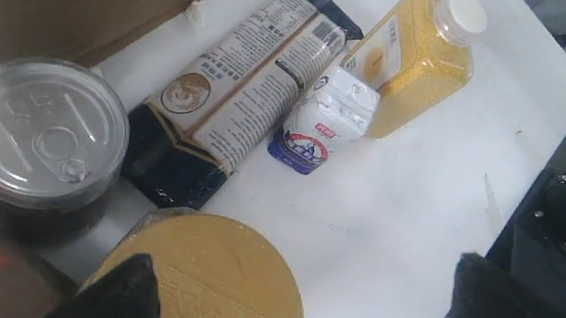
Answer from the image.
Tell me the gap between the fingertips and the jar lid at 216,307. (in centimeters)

8.8

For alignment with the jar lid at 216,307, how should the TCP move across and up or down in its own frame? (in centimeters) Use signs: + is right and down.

-3.7, 5.2

